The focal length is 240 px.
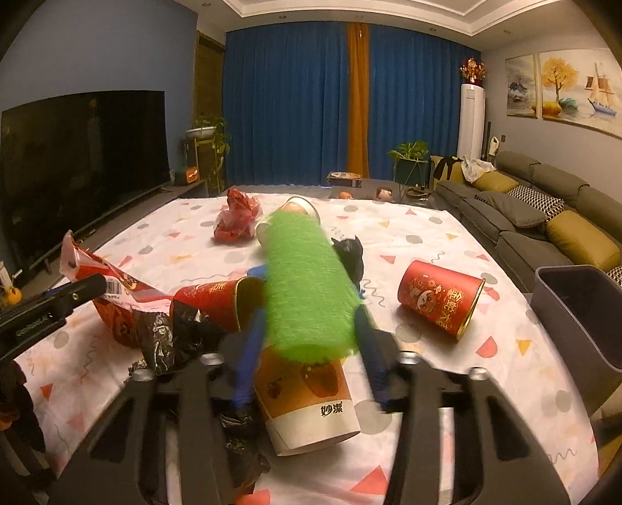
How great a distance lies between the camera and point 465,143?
2472mm

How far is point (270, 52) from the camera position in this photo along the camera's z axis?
2.39 meters

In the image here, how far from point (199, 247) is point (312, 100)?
3.03 m

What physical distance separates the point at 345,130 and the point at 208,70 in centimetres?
197.8

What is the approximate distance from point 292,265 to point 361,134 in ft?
10.32

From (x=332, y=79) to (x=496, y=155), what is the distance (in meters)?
2.24

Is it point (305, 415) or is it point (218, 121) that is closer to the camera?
point (305, 415)

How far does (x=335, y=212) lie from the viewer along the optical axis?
0.51 metres

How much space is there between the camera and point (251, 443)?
0.10 meters

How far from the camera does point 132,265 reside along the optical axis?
321 mm

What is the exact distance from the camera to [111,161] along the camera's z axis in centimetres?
109.4

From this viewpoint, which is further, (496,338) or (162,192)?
(162,192)

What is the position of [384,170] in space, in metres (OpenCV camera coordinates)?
(0.978, -1.093, 3.005)

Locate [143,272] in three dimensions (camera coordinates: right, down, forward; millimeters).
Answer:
(-256, 30, 305)

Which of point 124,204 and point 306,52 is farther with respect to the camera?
point 306,52

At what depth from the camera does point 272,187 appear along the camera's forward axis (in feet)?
10.40

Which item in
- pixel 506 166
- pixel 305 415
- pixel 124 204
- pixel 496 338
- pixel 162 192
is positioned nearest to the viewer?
pixel 305 415

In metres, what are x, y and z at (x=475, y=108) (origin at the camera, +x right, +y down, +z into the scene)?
(2.093, -1.831, 2.130)

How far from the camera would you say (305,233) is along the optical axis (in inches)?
6.76

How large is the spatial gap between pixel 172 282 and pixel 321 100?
10.252 ft

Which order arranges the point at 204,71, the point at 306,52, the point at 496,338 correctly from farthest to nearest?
the point at 306,52 → the point at 204,71 → the point at 496,338

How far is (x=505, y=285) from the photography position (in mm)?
284

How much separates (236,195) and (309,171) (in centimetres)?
293.3
